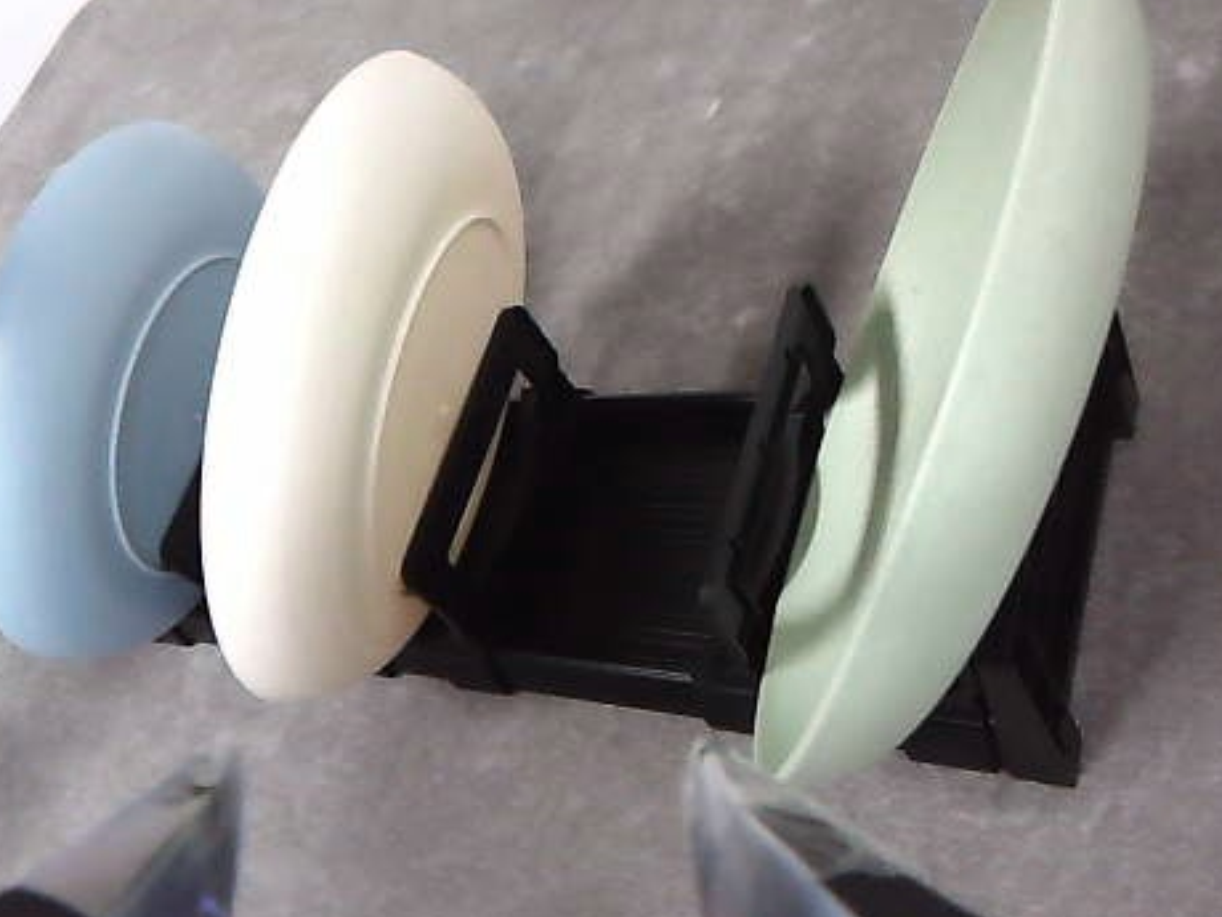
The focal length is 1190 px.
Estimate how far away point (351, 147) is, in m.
0.286
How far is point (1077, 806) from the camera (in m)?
0.305
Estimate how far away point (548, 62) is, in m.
0.585
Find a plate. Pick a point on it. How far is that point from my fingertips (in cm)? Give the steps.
Where the fingertips would meet: pixel (468, 777), depth ≈ 13.4 cm
Plate: pixel (91, 357), depth ≈ 36.6 cm
Forward = object depth - fingertip depth = 36.6 - 13.4 = 23.2 cm
Right of the fingertips ≈ -11.5 cm
Down from the fingertips ≈ -8.4 cm
Total distance = sqrt(forward^2 + right^2 + down^2) = sqrt(23.2^2 + (-11.5)^2 + (-8.4)^2) = 27.2 cm
